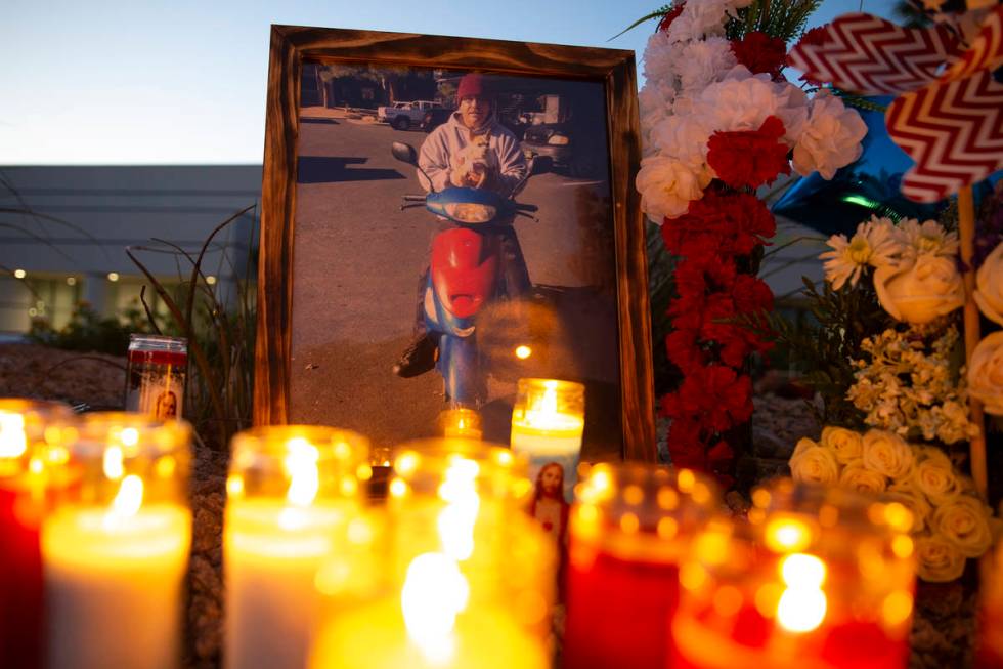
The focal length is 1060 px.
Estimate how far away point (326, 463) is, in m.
0.57
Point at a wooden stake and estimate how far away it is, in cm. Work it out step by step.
Location: (970, 327)
Opposite edges: (967, 185), (983, 496)
Apparent size = √((983 − 967)² + (496 − 185)²) = 311 px
True size ≈ 22.8 cm
Distance = focal length × true size / apparent size = 1060 × 22.8 / 311 = 77.7 cm
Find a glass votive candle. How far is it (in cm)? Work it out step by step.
Location: (550, 431)
Opposite edges: (544, 379), (556, 495)
Apparent size = √((556 − 544)² + (495 − 379)²) = 117 px
True size ≈ 8.6 cm
Distance = focal length × true size / apparent size = 1060 × 8.6 / 117 = 77.9 cm
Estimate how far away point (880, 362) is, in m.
0.86
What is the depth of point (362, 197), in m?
1.01
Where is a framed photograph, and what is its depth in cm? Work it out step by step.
Location: (451, 235)
Opposite edges: (286, 26), (611, 456)
Apparent size = √((611 − 286)² + (456 − 26)²) = 539 px
True size ≈ 51.2 cm
Distance = focal length × true size / apparent size = 1060 × 51.2 / 539 = 100.7 cm
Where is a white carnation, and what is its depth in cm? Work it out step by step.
Location: (828, 137)
Opposite edges: (807, 175), (841, 100)
Apparent size = √((841 − 807)² + (175 − 100)²) = 82 px
True size ≈ 7.6 cm
Distance = focal length × true size / apparent size = 1060 × 7.6 / 82 = 98.2 cm
